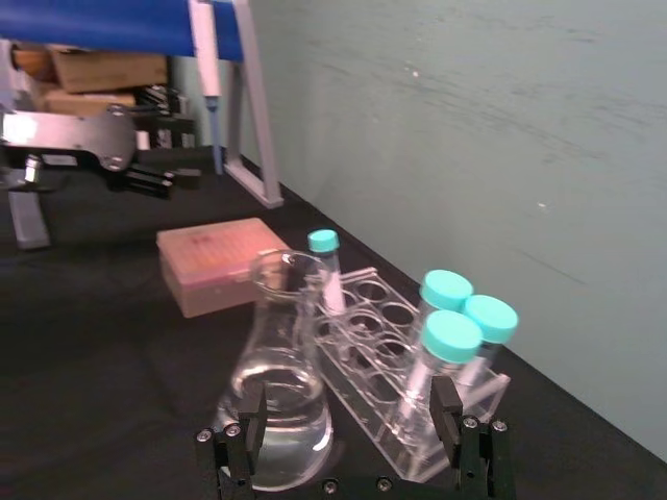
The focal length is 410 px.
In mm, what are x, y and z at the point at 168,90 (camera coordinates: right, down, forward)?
(-451, -445, 1125)

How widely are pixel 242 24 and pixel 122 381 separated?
1.500ft

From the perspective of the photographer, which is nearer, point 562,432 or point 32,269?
point 562,432

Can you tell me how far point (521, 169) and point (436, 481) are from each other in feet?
1.675

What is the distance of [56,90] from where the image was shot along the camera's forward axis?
5.557ft

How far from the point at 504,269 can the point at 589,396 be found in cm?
23.5

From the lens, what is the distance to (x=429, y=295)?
0.933ft

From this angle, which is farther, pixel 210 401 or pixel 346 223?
pixel 346 223

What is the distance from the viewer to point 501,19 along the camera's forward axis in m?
0.615

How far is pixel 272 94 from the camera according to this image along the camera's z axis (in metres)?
1.163

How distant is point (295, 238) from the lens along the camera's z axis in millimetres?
558

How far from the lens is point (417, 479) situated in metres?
0.285

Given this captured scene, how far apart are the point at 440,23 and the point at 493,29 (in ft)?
0.349

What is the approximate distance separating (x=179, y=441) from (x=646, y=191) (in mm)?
596

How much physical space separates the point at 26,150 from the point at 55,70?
1803 mm

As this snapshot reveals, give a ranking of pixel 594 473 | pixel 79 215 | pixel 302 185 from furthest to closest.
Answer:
1. pixel 302 185
2. pixel 79 215
3. pixel 594 473

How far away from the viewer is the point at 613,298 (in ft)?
1.899

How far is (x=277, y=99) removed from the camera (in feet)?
3.757

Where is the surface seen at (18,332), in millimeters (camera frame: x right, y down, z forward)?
(-270, 71, 350)

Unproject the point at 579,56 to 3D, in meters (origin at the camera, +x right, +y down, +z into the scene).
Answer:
(0.331, -0.260, 0.542)

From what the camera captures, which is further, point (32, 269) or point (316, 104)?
point (316, 104)

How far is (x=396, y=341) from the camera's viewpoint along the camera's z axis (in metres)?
0.355

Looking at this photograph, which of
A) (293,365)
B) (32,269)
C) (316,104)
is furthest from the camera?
(316,104)
